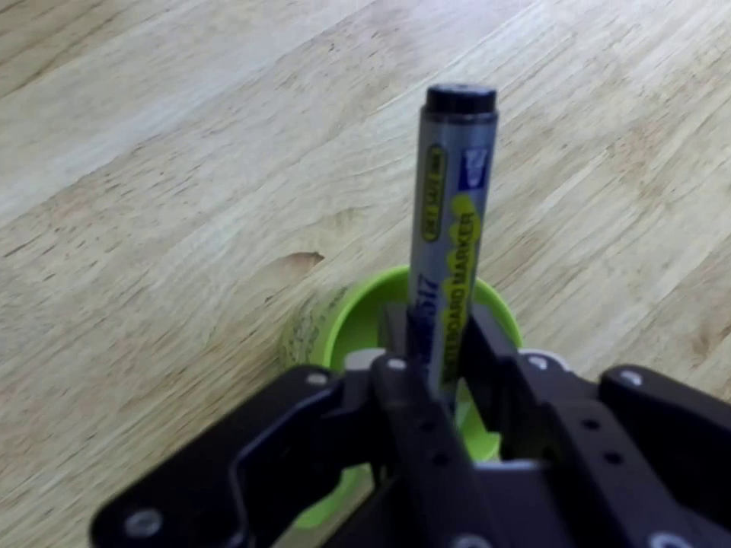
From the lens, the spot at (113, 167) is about 27.2 centimetres away.
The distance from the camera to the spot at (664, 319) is 37.4 centimetres.
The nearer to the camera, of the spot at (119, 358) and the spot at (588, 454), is the spot at (588, 454).
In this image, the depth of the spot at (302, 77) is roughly 30.6 centimetres.
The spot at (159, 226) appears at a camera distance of 27.6 centimetres.
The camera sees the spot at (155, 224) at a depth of 27.6 centimetres.
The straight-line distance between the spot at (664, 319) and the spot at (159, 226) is 31.8 centimetres.
